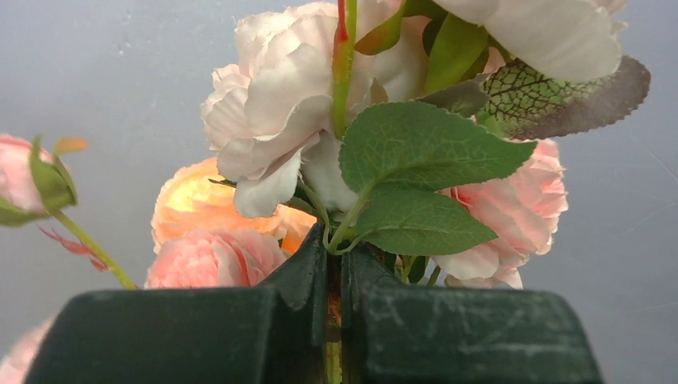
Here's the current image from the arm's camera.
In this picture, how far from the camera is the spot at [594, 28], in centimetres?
Close to 7.0 centimetres.
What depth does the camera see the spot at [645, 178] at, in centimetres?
43.2 centimetres.
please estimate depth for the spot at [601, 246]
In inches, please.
Maybe 19.3 inches.
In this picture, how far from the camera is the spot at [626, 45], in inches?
16.0 inches or so.
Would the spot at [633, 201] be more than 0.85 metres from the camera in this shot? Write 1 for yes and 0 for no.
0
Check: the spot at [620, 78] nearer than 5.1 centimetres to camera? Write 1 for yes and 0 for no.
0
